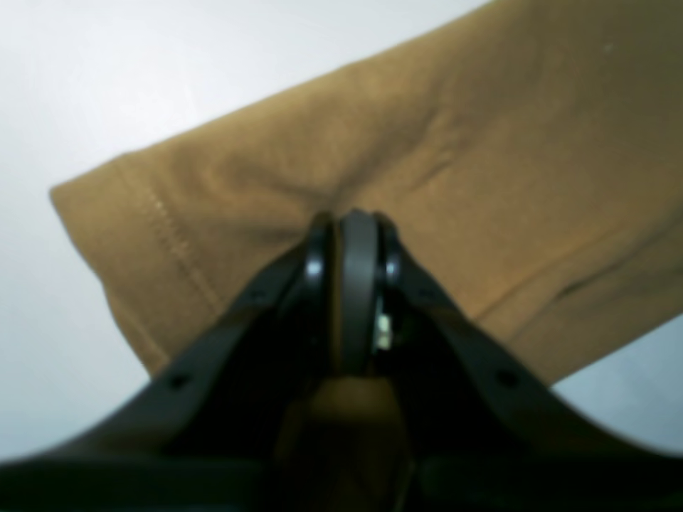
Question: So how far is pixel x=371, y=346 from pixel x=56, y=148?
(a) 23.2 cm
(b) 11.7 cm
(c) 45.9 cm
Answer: (b) 11.7 cm

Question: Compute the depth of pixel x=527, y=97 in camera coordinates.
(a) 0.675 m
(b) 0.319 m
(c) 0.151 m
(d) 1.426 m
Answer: (c) 0.151 m

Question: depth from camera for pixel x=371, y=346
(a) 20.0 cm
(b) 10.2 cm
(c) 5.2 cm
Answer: (b) 10.2 cm

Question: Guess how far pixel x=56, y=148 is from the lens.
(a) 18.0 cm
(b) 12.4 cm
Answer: (b) 12.4 cm

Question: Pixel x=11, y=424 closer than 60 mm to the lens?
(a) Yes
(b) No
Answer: (b) No

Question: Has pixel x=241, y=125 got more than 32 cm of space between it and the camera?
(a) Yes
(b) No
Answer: (b) No

